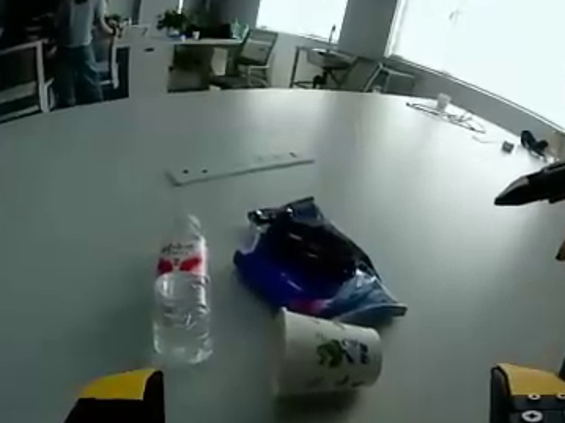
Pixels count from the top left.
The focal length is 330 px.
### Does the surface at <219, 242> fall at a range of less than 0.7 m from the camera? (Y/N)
Y

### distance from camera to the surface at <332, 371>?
About 0.226 m from the camera.

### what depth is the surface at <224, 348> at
The camera is 0.282 m from the surface at <224, 348>.

